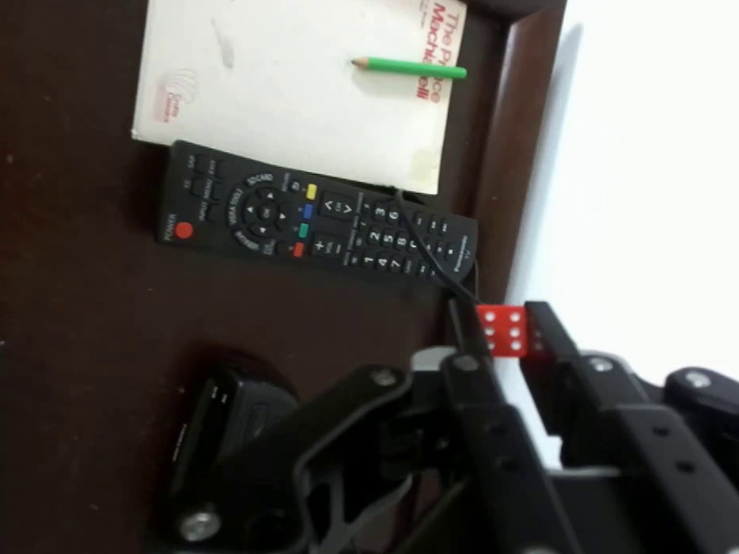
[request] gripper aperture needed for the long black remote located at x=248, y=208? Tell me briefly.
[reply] Looks like 5.0 cm.
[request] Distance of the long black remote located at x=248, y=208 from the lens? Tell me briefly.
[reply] Around 29.6 cm.
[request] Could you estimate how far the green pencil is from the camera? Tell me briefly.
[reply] Estimated at 33.8 cm.
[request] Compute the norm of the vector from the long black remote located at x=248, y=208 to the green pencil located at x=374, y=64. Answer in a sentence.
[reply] My estimate is 11.7 cm.
